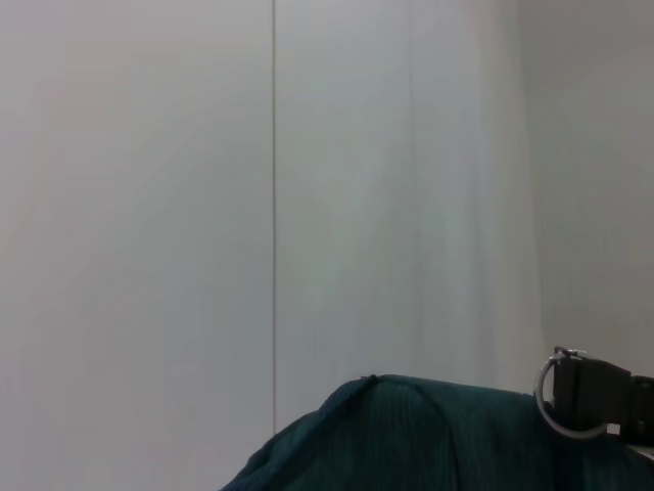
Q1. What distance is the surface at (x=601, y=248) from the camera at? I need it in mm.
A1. 1474 mm

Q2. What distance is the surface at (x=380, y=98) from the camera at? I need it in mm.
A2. 886 mm

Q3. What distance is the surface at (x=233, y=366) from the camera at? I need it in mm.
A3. 572 mm

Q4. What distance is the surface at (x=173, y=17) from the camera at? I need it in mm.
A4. 559 mm

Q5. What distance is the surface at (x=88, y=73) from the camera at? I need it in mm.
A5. 477 mm

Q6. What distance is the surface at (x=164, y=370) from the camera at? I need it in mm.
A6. 504 mm

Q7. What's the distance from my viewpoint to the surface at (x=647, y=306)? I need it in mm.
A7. 1412 mm

